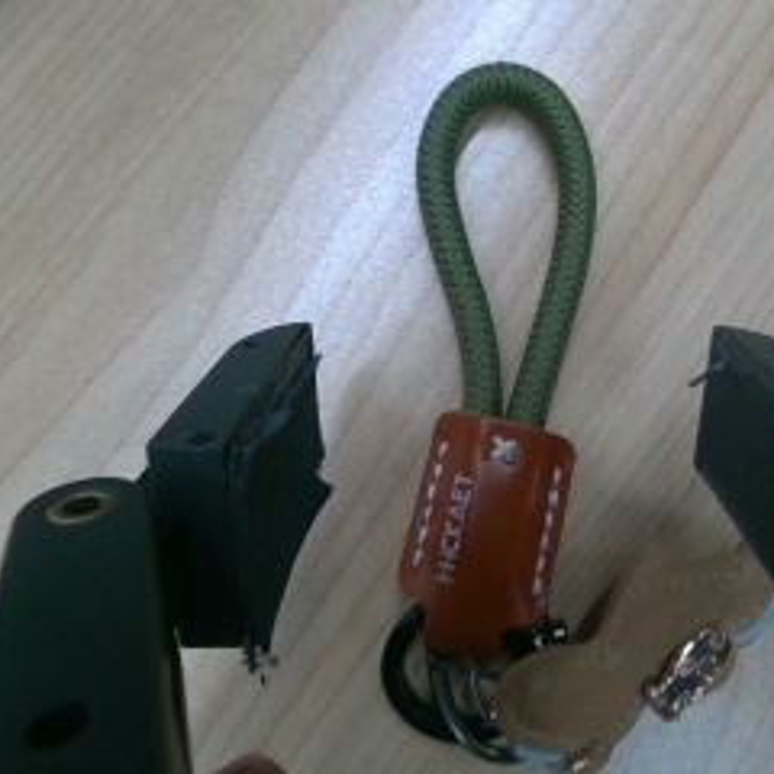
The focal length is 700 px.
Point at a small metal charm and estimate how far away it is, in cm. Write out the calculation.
Position in the image: (688, 669)
Edges: (656, 706), (726, 635)
Size in the image = √((726 − 656)² + (706 − 635)²) = 100 px
Physical size ≈ 1.7 cm
Depth = focal length × physical size / size in the image = 700 × 1.7 / 100 = 11.9 cm
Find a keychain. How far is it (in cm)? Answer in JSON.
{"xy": [495, 485], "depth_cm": 11.8}
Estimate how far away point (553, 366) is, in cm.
12.5
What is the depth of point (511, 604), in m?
0.117
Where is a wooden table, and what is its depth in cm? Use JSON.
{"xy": [27, 195], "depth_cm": 12.9}
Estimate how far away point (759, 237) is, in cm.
13.5
